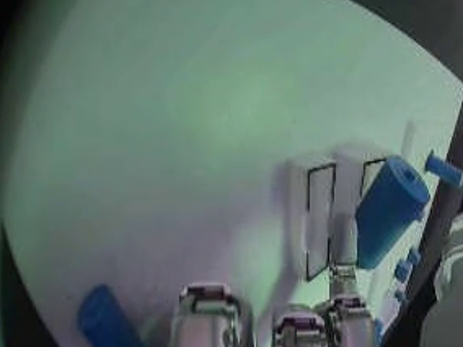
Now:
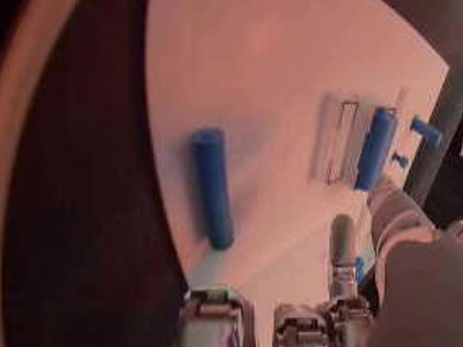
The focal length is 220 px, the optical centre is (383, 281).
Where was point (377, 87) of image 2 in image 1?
[374, 131]
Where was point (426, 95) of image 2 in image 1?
[439, 126]
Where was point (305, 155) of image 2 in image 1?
[271, 251]
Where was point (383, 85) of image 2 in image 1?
[384, 126]
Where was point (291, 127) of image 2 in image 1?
[235, 226]
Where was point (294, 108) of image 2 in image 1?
[232, 199]
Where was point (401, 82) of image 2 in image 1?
[406, 116]
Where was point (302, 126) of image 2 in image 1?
[254, 217]
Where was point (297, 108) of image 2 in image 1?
[238, 197]
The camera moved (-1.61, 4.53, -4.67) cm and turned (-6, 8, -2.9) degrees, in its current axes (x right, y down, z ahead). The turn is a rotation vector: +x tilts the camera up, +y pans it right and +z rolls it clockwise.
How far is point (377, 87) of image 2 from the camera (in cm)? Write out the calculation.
Same point in image 1: (374, 131)
Lens distortion: too large to triangulate
Estimated depth ≈ 16.4 cm
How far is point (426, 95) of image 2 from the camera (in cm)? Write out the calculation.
Same point in image 1: (439, 126)
Lens distortion: too large to triangulate
Estimated depth ≈ 26.8 cm
